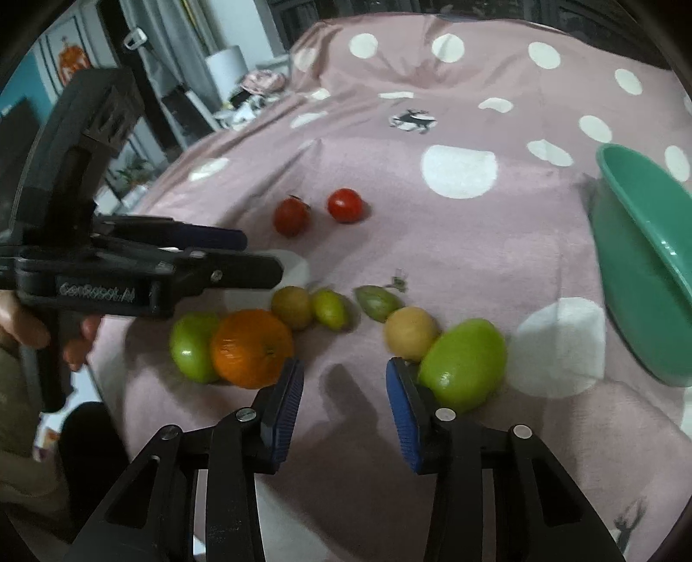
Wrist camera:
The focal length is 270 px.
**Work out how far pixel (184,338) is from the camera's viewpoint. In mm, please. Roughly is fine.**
It's 132mm away.

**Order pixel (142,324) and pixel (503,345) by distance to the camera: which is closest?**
Pixel (503,345), by the look of it.

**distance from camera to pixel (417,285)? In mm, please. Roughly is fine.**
It's 162mm away.

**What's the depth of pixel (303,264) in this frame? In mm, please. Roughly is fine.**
196mm from the camera.

